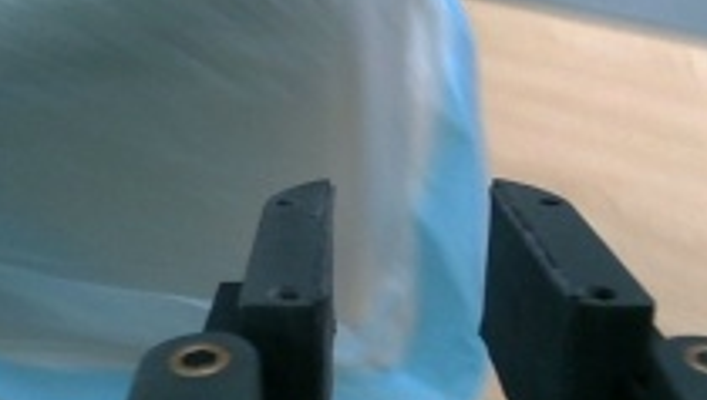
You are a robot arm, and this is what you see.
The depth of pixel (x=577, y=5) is 194.4 centimeters.
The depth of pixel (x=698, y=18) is 178.0 centimeters.
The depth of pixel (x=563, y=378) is 7.9 centimeters.
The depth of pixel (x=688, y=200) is 36.9 centimeters.
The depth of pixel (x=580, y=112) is 44.5 centimeters.
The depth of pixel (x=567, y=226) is 9.2 centimeters.
